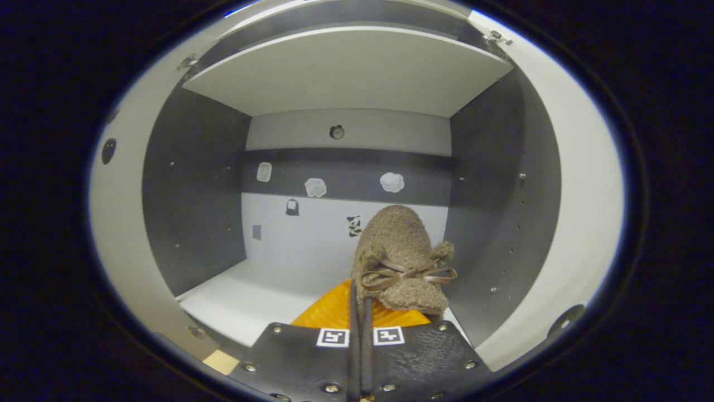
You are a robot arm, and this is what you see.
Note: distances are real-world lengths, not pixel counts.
Q1. Please estimate how far the spot at pixel <496, 267> lies from the spot at pixel <245, 188>.
A1. 0.535 metres

Q2. Please estimate how far the spot at pixel <241, 198> lies from the spot at pixel <441, 146>.
A2. 0.503 metres

Q3. Please estimate how far the spot at pixel <406, 338> lies from the spot at pixel <233, 234>.
A3. 0.450 metres

Q4. Give me the range from the camera to the spot at pixel <233, 234>.
A4. 0.362 metres

Q5. Which is farther from the spot the photo was taken from, the spot at pixel <406, 338> or the spot at pixel <207, 158>?
A5. The spot at pixel <207, 158>

Q6. Estimate how far from the lens the spot at pixel <245, 188> is.
A6. 0.387 metres

